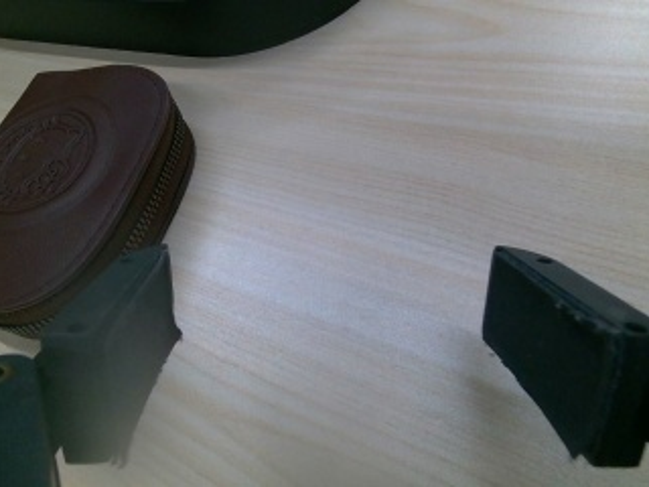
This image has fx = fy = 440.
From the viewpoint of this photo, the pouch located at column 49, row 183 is 146 millimetres away.
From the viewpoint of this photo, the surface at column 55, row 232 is 135 millimetres away.
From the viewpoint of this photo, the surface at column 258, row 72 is 192 millimetres away.
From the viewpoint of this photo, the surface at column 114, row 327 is 64 millimetres away.
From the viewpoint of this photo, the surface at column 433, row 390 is 124 millimetres away.
